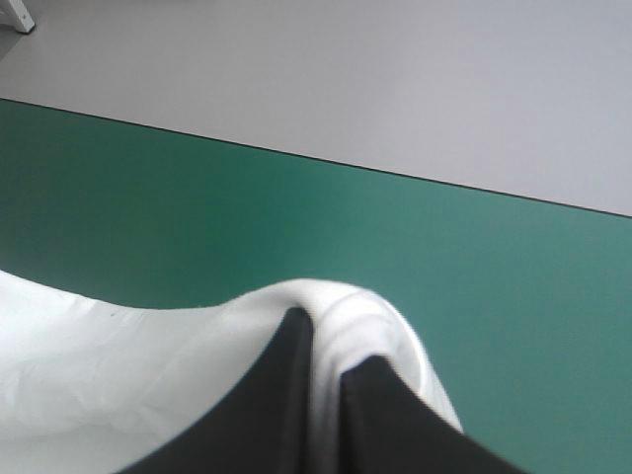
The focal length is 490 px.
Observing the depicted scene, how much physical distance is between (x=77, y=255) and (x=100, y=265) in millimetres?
20

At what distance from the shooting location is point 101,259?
335 millimetres

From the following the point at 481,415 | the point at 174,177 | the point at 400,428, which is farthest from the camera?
the point at 174,177

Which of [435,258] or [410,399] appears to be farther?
[435,258]

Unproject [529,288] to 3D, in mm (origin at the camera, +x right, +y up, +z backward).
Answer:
(138, -48, -316)

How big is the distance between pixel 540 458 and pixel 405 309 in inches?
4.11

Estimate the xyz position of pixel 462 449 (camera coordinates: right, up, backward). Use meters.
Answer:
(0.020, -0.031, -0.065)

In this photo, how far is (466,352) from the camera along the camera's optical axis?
0.962 ft

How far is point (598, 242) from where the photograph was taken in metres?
0.334

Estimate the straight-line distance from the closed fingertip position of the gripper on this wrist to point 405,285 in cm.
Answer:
20.6

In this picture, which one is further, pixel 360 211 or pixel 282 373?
pixel 360 211

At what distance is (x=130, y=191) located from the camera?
371 millimetres

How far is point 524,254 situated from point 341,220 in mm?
126

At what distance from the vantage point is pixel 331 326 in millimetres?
106

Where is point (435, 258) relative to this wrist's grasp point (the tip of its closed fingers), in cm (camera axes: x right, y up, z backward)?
(8.1, 0.2, -20.8)

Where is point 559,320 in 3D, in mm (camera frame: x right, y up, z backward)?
(150, -66, -303)

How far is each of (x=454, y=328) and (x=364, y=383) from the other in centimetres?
23.5

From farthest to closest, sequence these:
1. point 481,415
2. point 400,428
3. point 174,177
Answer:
point 174,177 → point 481,415 → point 400,428

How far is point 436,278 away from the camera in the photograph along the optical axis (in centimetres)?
32.2

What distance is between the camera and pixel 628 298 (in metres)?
0.310

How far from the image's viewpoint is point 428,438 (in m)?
0.068

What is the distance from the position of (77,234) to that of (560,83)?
40.9 cm

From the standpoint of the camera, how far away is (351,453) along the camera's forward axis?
0.066 m

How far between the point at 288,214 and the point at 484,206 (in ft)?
0.465

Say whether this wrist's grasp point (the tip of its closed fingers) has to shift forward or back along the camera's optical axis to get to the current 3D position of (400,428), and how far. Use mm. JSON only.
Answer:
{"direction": "back", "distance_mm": 52}

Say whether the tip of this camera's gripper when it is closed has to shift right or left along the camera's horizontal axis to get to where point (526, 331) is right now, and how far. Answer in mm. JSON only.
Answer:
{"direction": "right", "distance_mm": 128}

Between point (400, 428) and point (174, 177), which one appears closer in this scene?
point (400, 428)
